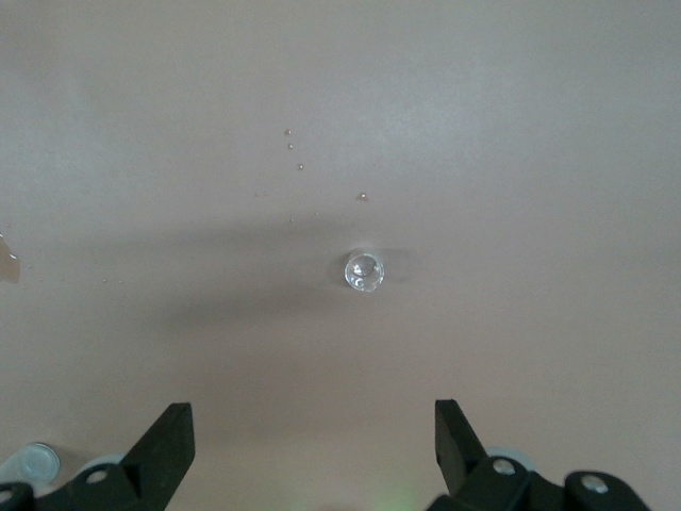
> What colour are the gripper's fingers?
The gripper's fingers are black.
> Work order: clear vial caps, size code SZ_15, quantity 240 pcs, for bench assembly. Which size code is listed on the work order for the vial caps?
SZ_15
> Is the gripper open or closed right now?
Open
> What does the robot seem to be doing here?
Perhaps reaching for a small clear object
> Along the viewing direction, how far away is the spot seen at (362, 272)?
0.599 m
